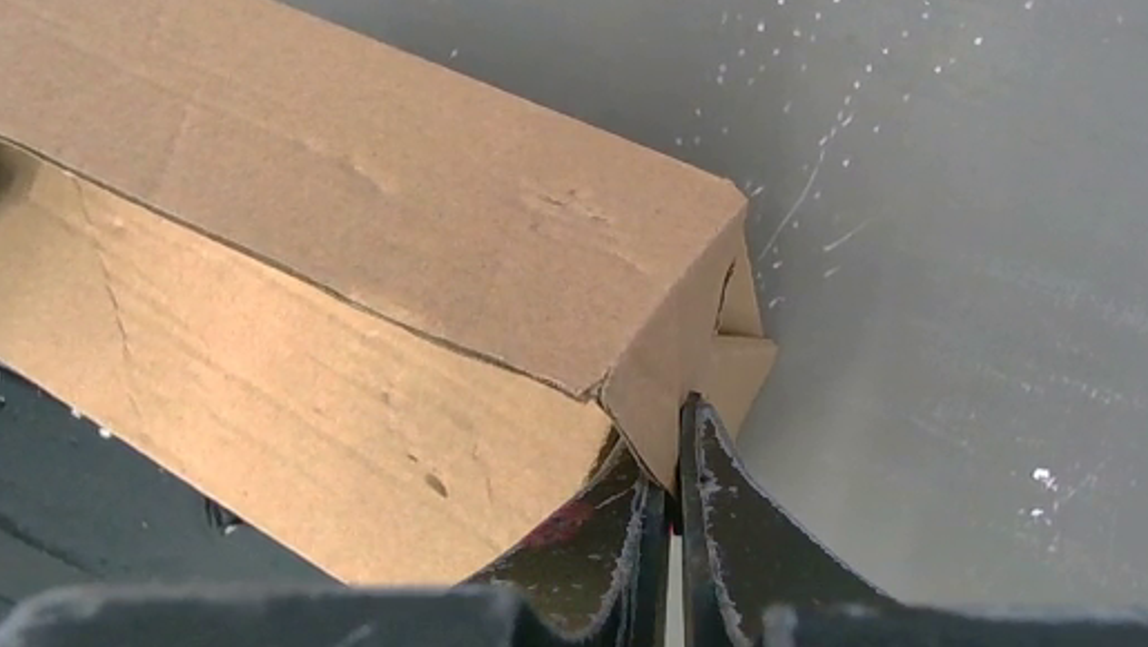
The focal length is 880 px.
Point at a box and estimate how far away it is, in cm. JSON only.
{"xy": [371, 293], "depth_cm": 11.4}
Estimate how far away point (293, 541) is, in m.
0.148
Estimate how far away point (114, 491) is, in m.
0.366
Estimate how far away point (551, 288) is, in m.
0.116
